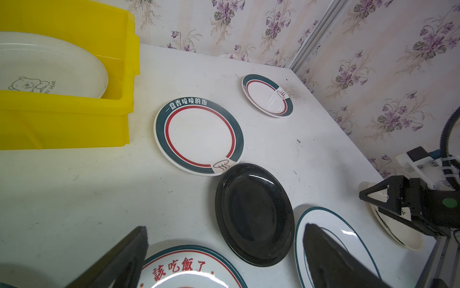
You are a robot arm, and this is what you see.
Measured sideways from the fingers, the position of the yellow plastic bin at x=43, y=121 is 20 cm left.
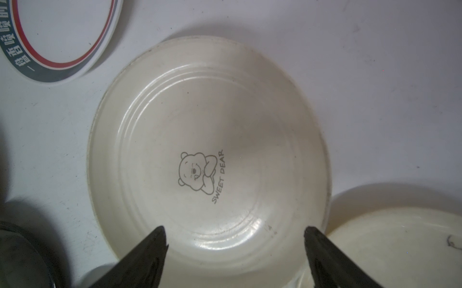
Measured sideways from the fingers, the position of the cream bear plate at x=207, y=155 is 2 cm left.
